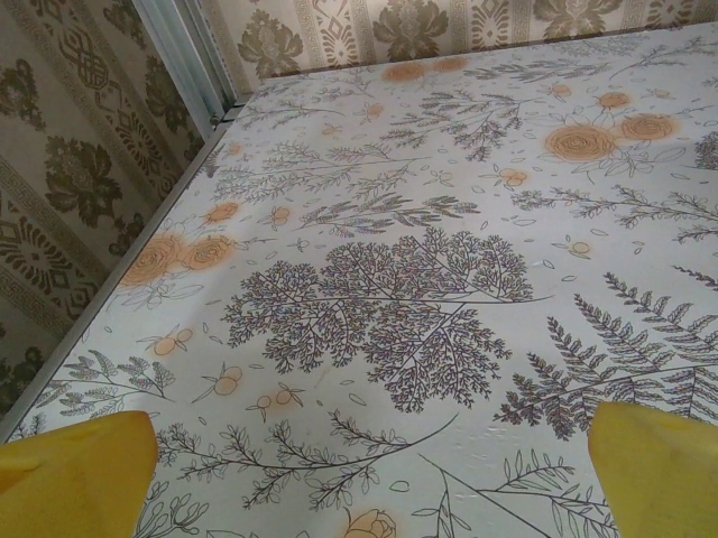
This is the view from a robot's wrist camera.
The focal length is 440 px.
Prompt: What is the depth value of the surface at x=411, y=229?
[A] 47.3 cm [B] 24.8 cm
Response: B

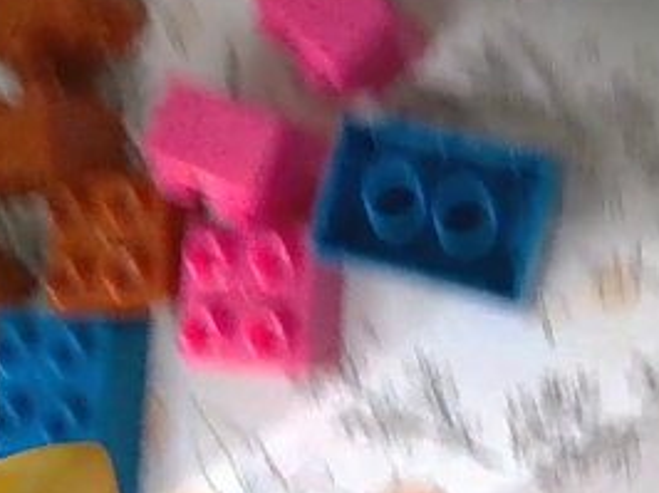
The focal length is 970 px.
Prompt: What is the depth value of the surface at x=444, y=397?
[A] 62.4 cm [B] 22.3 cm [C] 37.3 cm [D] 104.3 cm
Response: B

